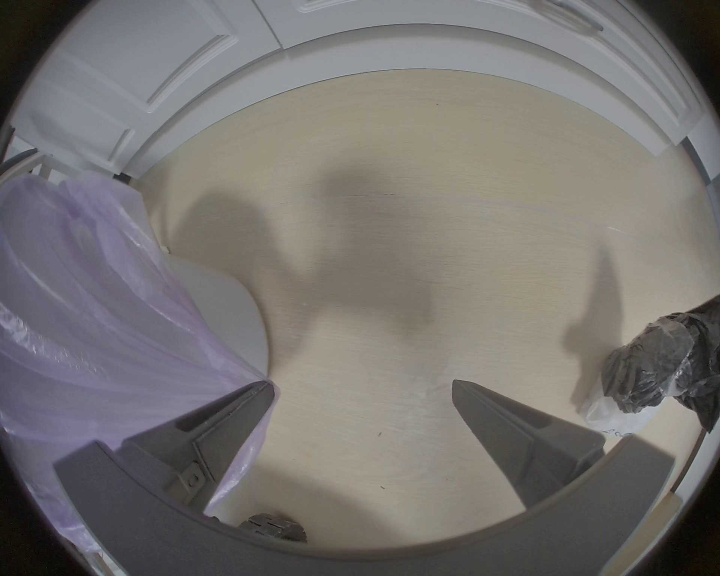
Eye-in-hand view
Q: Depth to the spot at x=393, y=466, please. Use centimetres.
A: about 14.9cm
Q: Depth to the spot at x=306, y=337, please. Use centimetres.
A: about 18.5cm
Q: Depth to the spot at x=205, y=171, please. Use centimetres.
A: about 26.9cm
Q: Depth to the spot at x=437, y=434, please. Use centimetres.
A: about 14.5cm
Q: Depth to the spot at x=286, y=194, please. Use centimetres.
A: about 21.1cm
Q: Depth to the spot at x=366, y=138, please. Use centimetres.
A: about 19.6cm
